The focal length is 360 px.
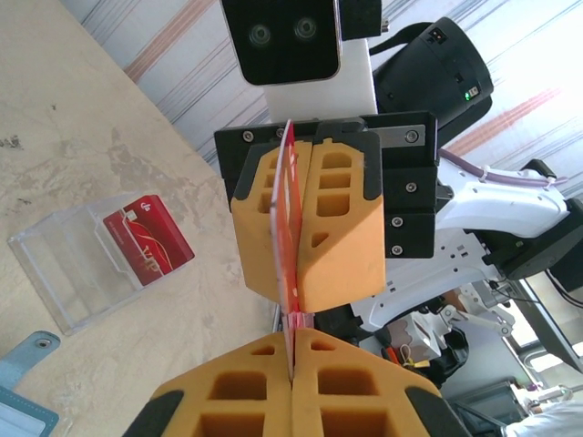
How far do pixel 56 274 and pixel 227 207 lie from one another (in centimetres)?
36.6

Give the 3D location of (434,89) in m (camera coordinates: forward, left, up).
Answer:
(0.211, -0.088, 0.076)

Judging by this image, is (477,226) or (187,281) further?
(187,281)

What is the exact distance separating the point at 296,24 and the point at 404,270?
16.25 inches

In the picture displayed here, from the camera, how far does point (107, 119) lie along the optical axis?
0.53 metres

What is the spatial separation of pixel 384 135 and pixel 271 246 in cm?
8.9

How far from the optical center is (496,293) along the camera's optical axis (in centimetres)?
94.4

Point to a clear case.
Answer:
(65, 264)

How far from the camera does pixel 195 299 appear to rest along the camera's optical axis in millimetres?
484

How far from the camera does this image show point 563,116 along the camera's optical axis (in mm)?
676

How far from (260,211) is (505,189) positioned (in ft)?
1.04

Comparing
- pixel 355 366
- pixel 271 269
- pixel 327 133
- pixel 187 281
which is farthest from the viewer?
pixel 187 281

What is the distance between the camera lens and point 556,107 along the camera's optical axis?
67.2 cm

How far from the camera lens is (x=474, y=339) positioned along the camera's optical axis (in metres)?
2.83

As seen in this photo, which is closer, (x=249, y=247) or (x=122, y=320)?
(x=249, y=247)

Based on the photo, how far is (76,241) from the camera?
38.0 centimetres

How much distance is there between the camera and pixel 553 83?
2.141 ft

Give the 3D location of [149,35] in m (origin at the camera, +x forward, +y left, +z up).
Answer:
(0.663, 0.260, 0.339)
